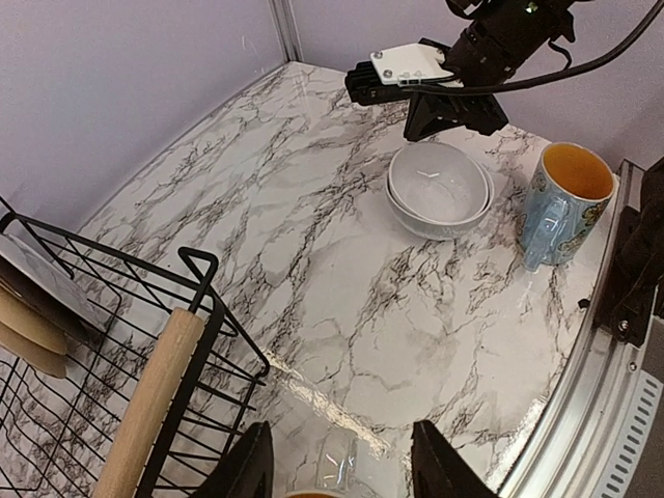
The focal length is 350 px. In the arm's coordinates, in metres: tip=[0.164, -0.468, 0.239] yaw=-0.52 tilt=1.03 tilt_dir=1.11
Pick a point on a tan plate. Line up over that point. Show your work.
Tan plate: at (45, 360)
Going straight down, the gripper lands at: (371, 458)
Gap right in the picture ~ -0.343 m
Gap up in the picture ~ 0.059 m
Picture right, in the arm's axes = (cos(yaw), sin(yaw)) = (cos(-0.52), sin(-0.52)) = (0.868, -0.497)
Picture up, in the arm's axes = (-sin(yaw), cos(yaw)) = (0.497, 0.868)
Move = gap right * picture right + gap up * picture up = -0.343 * (0.868, -0.497) + 0.059 * (0.497, 0.868) = (-0.268, 0.222) m
Goal = tip + move = (0.164, -0.468) + (-0.268, 0.222) = (-0.104, -0.246) m
Distance to move = sqrt((-0.268)**2 + 0.222**2) = 0.348 m
Lined up before the move (within 0.02 m)? 0.348 >= 0.02, so no
